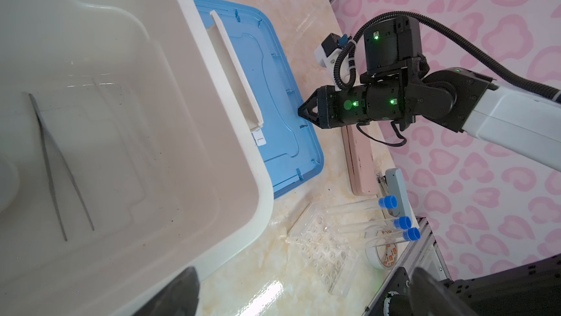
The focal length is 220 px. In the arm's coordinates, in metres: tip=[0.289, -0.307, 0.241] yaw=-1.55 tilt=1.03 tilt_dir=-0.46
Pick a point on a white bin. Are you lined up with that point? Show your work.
White bin: at (106, 47)
Going straight down, the gripper lands at: (182, 264)
Gap right in the picture ≈ -0.119 m
Gap up in the picture ≈ 0.194 m
Picture right, in the arm's axes = (cos(yaw), sin(yaw)) = (cos(-1.55), sin(-1.55)) = (0.021, -1.000)
Picture up, in the arm's axes = (-sin(yaw), cos(yaw)) = (1.000, 0.021)
Move = gap right × picture right + gap up × picture up = -0.119 × (0.021, -1.000) + 0.194 × (1.000, 0.021) = (0.192, 0.123) m
New position = tip + move = (0.289, -0.307) + (0.192, 0.123) = (0.481, -0.184) m
Length of the move = √(0.192² + 0.123²) = 0.228 m
Lined up (within 0.02 m)? 0.228 ≥ 0.02, so no
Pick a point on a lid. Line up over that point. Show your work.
Lid: at (289, 148)
Going straight down, the gripper lands at: (182, 264)
Gap right in the picture ≈ 0.146 m
Gap up in the picture ≈ 0.178 m
Picture right, in the arm's axes = (cos(yaw), sin(yaw)) = (cos(-1.55), sin(-1.55)) = (0.021, -1.000)
Picture up, in the arm's axes = (-sin(yaw), cos(yaw)) = (1.000, 0.021)
Move = gap right × picture right + gap up × picture up = 0.146 × (0.021, -1.000) + 0.178 × (1.000, 0.021) = (0.181, -0.142) m
New position = tip + move = (0.289, -0.307) + (0.181, -0.142) = (0.470, -0.449) m
Length of the move = √(0.181² + (-0.142)²) = 0.230 m
Lined up to begin with (within 0.02 m)? 0.230 ≥ 0.02, so no
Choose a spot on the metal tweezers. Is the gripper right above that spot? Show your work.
Metal tweezers: at (46, 132)
Going straight down, the gripper lands at: (182, 264)
Gap right in the picture ≈ -0.148 m
Gap up in the picture ≈ 0.116 m
Picture right, in the arm's axes = (cos(yaw), sin(yaw)) = (cos(-1.55), sin(-1.55)) = (0.021, -1.000)
Picture up, in the arm's axes = (-sin(yaw), cos(yaw)) = (1.000, 0.021)
Move = gap right × picture right + gap up × picture up = -0.148 × (0.021, -1.000) + 0.116 × (1.000, 0.021) = (0.113, 0.150) m
New position = tip + move = (0.289, -0.307) + (0.113, 0.150) = (0.402, -0.157) m
Length of the move = √(0.113² + 0.150²) = 0.188 m
Lined up (within 0.02 m)? 0.188 ≥ 0.02, so no
